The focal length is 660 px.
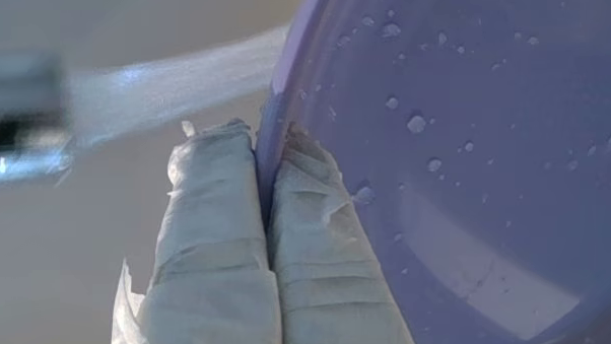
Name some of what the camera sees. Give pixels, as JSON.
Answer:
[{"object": "lavender plate", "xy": [565, 151]}]

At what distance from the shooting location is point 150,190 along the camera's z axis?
0.470 m

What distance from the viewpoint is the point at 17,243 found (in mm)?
442

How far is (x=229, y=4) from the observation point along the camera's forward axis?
0.477m

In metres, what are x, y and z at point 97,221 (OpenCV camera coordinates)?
(-0.150, 0.036, 0.459)

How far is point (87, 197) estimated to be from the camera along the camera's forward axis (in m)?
0.455

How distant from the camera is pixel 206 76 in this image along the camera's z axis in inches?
18.51

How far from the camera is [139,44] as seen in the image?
1.515ft

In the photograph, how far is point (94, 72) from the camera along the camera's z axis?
1.488 feet

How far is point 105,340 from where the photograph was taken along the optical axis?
46.7 centimetres
